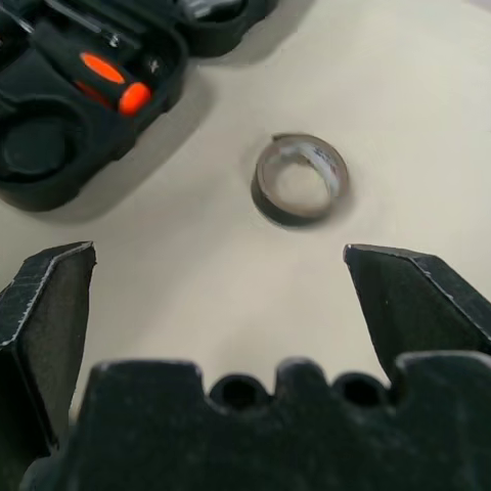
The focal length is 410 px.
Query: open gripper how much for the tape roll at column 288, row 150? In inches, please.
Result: About 1.9 in across.
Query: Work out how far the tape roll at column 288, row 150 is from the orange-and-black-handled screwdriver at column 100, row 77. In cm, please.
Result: I'd say 11.6 cm.
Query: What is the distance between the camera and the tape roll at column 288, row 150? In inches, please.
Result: It's about 9.2 in away.
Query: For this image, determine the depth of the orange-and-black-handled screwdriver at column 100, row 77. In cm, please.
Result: I'd say 23.3 cm.
